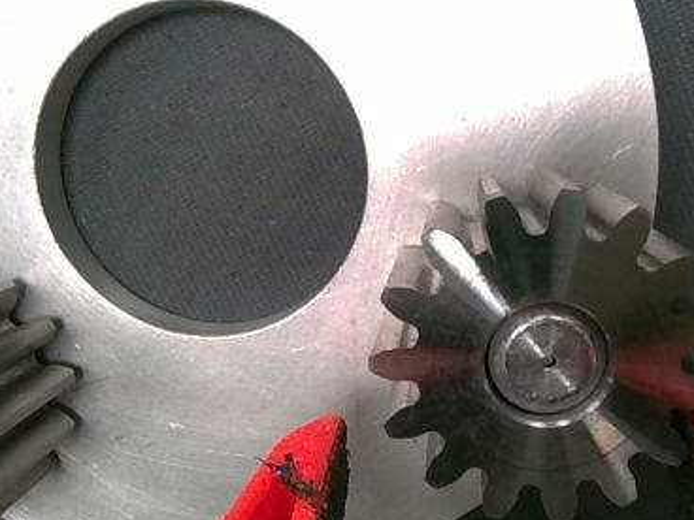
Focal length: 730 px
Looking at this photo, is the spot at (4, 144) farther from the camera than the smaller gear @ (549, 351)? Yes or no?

Yes

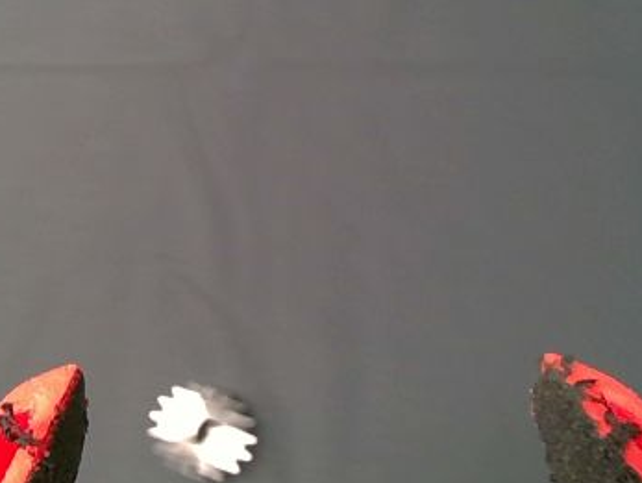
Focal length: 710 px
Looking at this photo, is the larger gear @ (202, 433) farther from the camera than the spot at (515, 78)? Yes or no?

No

